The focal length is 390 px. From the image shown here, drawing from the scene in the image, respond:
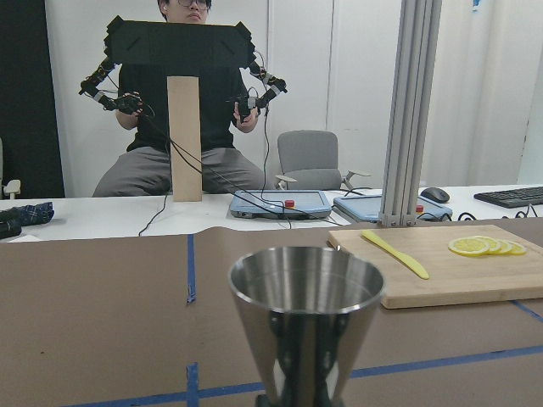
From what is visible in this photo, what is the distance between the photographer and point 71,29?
220.6 centimetres

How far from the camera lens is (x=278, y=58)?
251.2cm

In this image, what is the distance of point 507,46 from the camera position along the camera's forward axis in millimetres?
2348

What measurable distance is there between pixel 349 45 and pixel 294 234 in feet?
7.261

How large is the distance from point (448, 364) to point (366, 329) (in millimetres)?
239

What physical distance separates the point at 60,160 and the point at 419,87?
217.9 cm

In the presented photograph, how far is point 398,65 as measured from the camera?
0.693 m

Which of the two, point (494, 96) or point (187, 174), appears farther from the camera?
point (494, 96)

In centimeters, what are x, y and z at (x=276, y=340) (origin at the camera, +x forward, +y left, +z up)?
(19.4, -0.2, -6.6)

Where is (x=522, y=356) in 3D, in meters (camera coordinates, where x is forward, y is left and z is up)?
(0.394, -0.252, -0.152)

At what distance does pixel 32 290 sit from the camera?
0.505m

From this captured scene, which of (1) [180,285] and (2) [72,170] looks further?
(2) [72,170]

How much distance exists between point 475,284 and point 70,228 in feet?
3.128

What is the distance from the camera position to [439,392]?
0.346m

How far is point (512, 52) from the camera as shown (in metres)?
2.327

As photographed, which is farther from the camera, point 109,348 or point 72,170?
point 72,170

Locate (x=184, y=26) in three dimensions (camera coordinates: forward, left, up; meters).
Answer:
(1.161, 0.257, 0.528)

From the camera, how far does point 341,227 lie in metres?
0.756

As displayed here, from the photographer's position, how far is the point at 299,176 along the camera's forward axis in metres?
2.458

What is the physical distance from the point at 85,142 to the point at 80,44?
1.835 ft

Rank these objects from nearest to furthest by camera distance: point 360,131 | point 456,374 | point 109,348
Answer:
point 456,374
point 109,348
point 360,131

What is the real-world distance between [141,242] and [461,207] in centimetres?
106.4

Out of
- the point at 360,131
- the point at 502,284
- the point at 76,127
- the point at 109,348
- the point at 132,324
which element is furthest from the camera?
the point at 360,131
